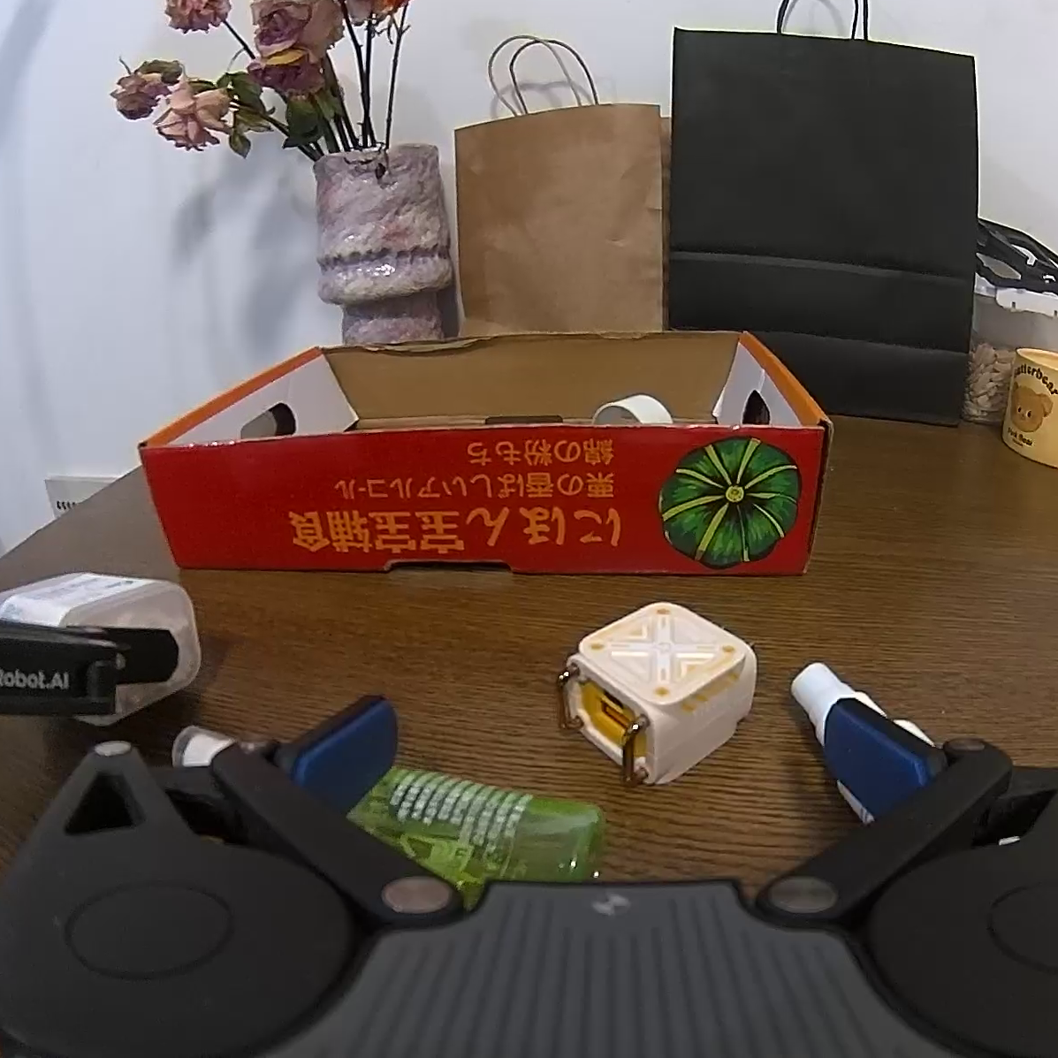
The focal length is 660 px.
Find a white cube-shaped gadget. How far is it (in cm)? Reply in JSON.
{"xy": [657, 688], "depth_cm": 17.6}
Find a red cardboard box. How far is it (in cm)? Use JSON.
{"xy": [456, 449], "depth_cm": 26.1}
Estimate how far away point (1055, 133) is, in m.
0.444
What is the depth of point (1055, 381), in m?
0.398
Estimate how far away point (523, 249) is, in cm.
55.8
